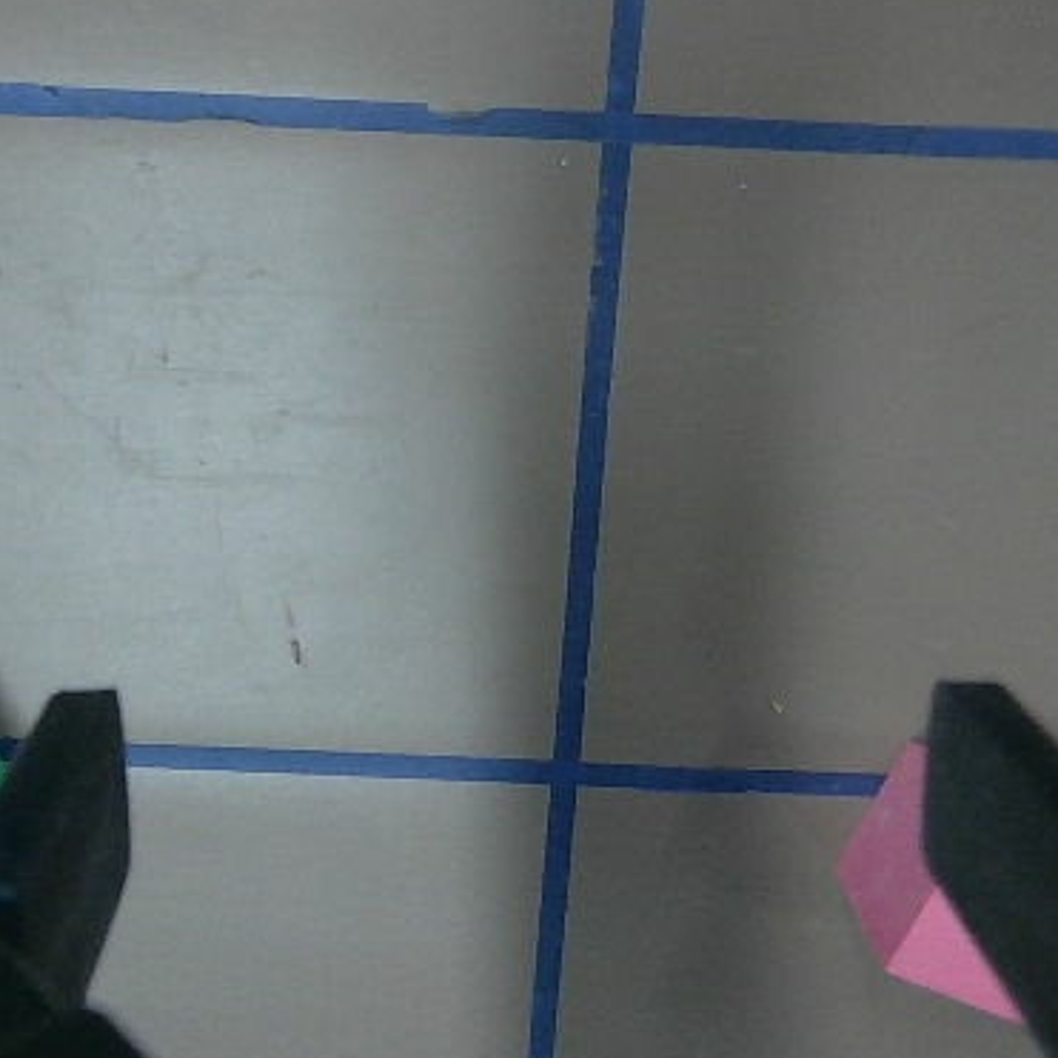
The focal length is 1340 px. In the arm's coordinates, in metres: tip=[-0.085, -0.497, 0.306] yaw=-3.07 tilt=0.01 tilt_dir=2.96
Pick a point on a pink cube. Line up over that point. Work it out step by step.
Pink cube: at (902, 911)
Where the gripper would land: (473, 317)
Error right in the picture: about 0.146 m
Error up in the picture: about -0.202 m
Picture right, in the arm's axes = (cos(yaw), sin(yaw)) = (cos(-3.07), sin(-3.07)) = (-0.997, -0.072)
Picture up, in the arm's axes = (-sin(yaw), cos(yaw)) = (0.072, -0.997)
Move = error right * picture right + error up * picture up = 0.146 * (-0.997, -0.072) + (-0.202) * (0.072, -0.997) = (-0.160, 0.191) m
New position = tip + move = (-0.085, -0.497) + (-0.160, 0.191) = (-0.245, -0.306) m
Distance to move = sqrt((-0.160)^2 + 0.191^2) = 0.249 m
Lined up already (within 0.02 m)? 0.249 >= 0.02, so no
